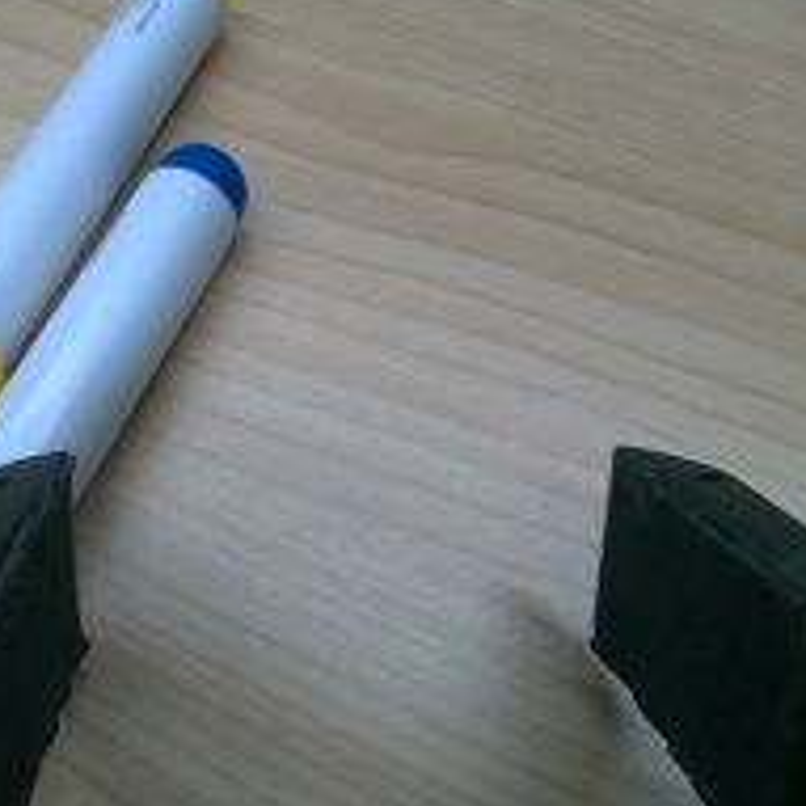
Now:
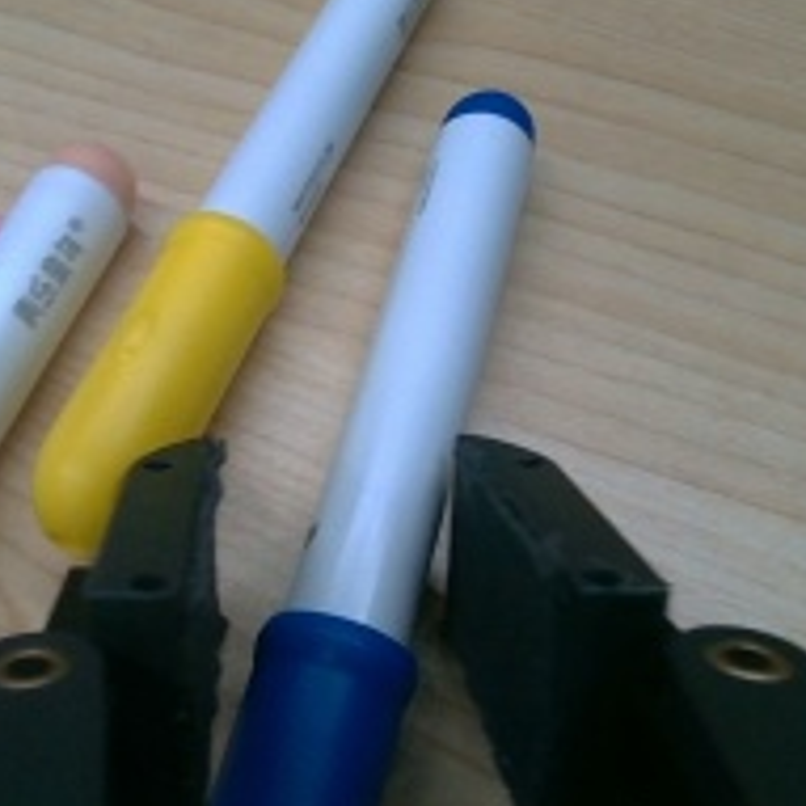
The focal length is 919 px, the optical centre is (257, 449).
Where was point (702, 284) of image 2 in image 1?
[752, 454]
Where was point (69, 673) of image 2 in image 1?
on the gripper
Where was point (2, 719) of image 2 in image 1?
on the gripper
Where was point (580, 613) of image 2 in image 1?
on the gripper
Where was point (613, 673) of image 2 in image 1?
on the gripper
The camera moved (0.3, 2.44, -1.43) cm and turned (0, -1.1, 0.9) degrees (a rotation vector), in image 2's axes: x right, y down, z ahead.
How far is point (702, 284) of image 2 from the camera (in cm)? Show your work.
Match in image 1: (752, 454)
Lens distortion: small
Corrected for the turn = (752, 454) rotated by (0, 1.1, -0.9) degrees = (775, 446)
Shift in y = 446 - 284 = 162 px
Pixels from centre = 446 - 449 = -3 px
Depth = (focal length * move down - pixels from centre * move ahead) / shift = (919 * 2.44 - (-3) * (-1.43)) / 162 = (2242.36 - 4.29) / 162 = 2238.07 / 162 = 13.8 cm
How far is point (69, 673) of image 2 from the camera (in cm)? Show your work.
Match in image 1: it moves with the camera, so can't triangulate
Depth ≈ 6.5 cm
